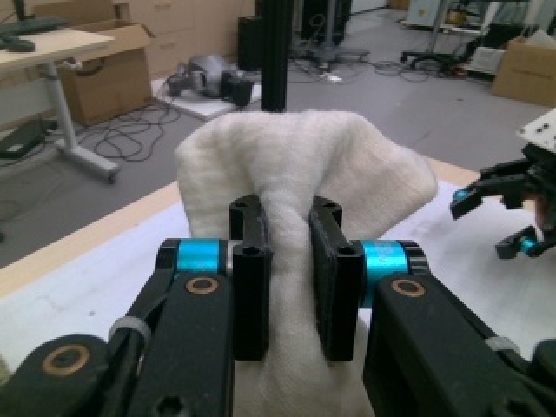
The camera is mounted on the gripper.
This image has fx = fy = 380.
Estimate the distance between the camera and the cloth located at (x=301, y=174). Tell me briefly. It's about 11 cm away.
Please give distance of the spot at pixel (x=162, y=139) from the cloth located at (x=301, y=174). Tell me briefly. Somewhere around 215 cm.
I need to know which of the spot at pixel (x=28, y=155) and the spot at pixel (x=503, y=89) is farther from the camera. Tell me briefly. The more distant is the spot at pixel (x=503, y=89).
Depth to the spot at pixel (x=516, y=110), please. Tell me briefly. The spot at pixel (x=516, y=110) sits about 269 cm away.
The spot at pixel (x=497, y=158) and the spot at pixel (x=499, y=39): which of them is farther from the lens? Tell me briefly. Probably the spot at pixel (x=499, y=39).
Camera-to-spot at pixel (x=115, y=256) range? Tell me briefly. The spot at pixel (x=115, y=256) sits about 45 cm away.
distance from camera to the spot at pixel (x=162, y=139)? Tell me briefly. Its depth is about 212 cm.
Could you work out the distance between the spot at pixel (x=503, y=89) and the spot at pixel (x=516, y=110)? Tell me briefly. Looks like 30 cm.
